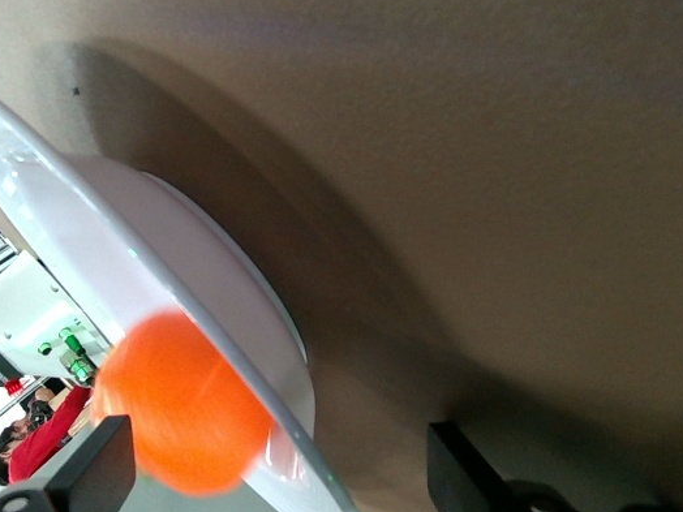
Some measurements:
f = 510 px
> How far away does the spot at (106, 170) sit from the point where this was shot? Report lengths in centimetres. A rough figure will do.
Approx. 13 centimetres.
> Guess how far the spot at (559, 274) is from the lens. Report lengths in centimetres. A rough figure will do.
Approx. 8 centimetres.
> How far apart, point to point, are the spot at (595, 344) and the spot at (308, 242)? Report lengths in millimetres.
Approx. 68 millimetres.
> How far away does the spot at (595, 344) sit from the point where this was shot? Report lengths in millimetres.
Approx. 83 millimetres.
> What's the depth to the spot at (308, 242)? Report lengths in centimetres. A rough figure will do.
Approx. 13 centimetres.
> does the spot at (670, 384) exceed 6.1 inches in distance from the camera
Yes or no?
No.
